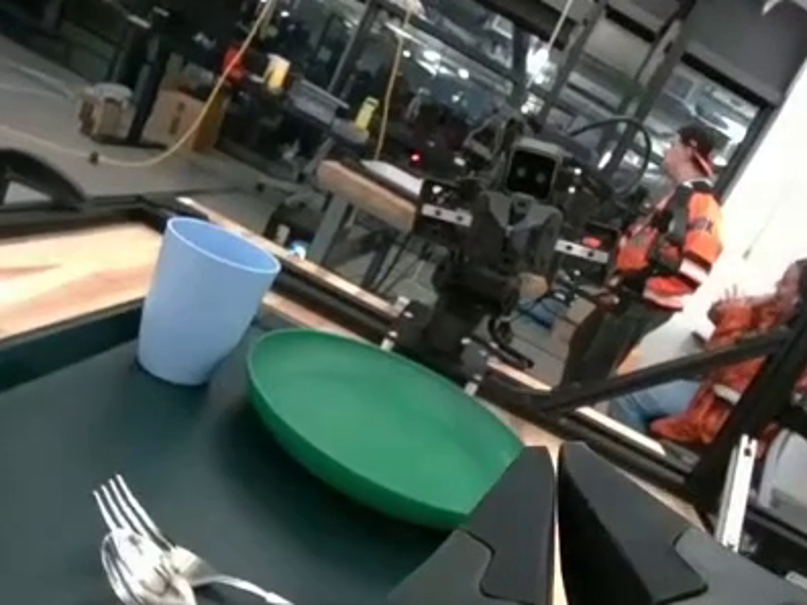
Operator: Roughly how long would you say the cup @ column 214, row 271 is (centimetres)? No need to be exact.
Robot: I'd say 11 cm.
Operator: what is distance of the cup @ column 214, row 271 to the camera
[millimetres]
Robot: Looks like 419 mm.
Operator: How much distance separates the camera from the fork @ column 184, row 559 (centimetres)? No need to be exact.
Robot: I'd say 31 cm.
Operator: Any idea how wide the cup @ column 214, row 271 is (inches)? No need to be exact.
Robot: The cup @ column 214, row 271: about 3 in.
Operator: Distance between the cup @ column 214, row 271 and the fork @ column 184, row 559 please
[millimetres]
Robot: Approximately 187 mm.
